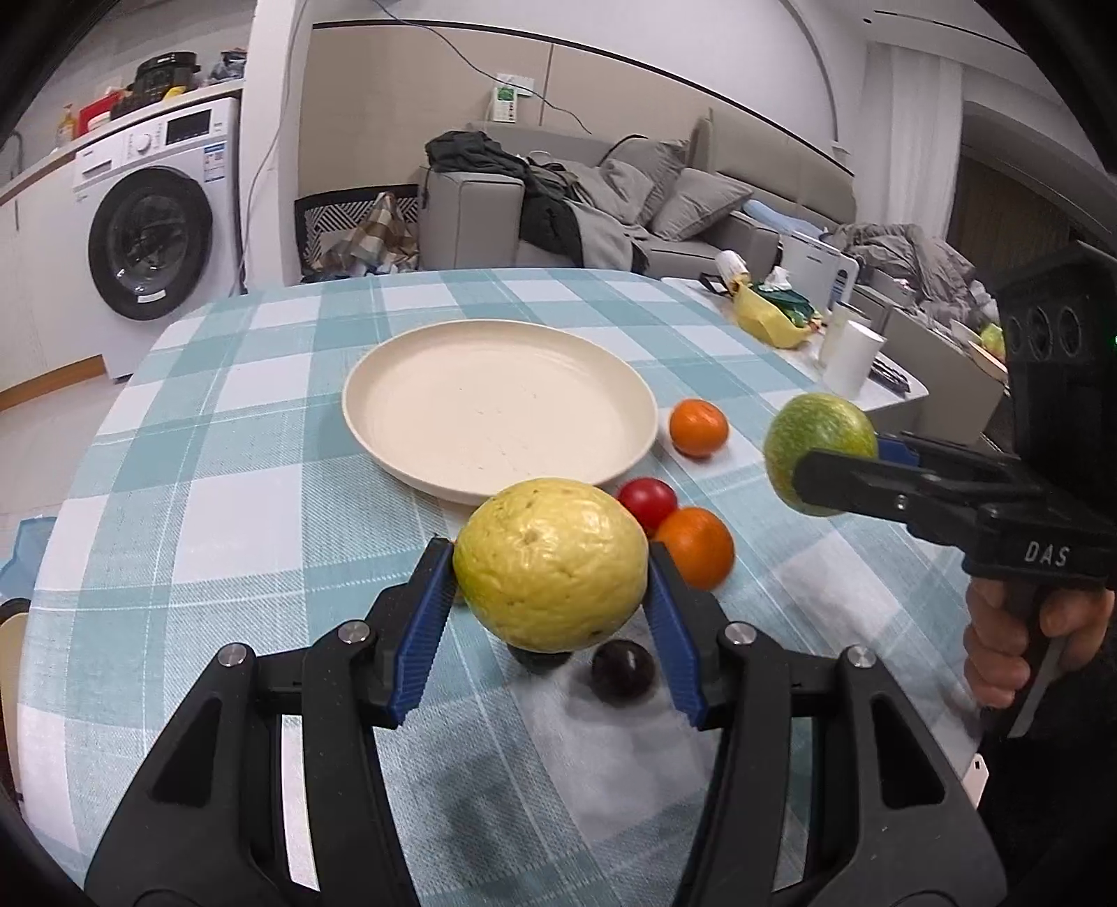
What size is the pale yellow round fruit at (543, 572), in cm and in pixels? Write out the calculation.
True span ≈ 4.5 cm
Edge pixels: (487, 629), (616, 500)
Span in pixels = sqrt((616 - 487)^2 + (629 - 500)^2) = 182 px
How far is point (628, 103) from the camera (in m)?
1.607
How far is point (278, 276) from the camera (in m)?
1.097
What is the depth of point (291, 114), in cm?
92.6
